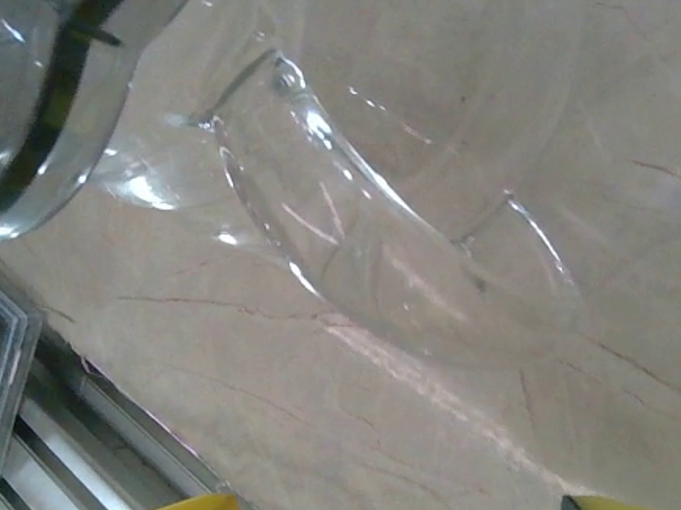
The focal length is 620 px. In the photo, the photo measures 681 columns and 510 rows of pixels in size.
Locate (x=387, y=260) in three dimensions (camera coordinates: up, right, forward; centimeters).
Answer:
(-0.2, 1.2, 15.6)

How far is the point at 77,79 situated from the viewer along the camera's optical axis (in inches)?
2.38

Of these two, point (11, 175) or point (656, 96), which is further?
point (656, 96)

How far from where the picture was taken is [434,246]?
0.149m

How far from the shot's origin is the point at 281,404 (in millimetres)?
176

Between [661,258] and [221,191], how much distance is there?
123mm

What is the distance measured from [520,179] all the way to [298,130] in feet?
0.212

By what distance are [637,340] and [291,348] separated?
0.091m

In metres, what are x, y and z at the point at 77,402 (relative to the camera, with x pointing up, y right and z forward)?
(-0.054, -0.096, 0.229)

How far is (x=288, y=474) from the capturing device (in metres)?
0.174

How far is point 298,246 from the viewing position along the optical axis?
0.172 metres

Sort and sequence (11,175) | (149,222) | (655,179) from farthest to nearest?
1. (149,222)
2. (655,179)
3. (11,175)

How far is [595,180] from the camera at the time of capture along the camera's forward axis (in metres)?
0.128

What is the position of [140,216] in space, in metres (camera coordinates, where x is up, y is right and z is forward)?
(0.012, -0.065, 0.208)

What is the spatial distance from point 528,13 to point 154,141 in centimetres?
12.2

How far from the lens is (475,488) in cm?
14.3

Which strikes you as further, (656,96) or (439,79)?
(439,79)

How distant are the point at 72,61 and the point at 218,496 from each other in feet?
0.198

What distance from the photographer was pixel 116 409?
21.7 centimetres

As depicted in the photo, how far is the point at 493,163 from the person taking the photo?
141 millimetres

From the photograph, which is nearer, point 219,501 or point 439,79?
point 219,501

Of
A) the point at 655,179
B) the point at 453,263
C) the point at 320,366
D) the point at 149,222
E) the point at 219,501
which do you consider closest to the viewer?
the point at 219,501

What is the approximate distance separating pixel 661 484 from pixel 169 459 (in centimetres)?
14.8
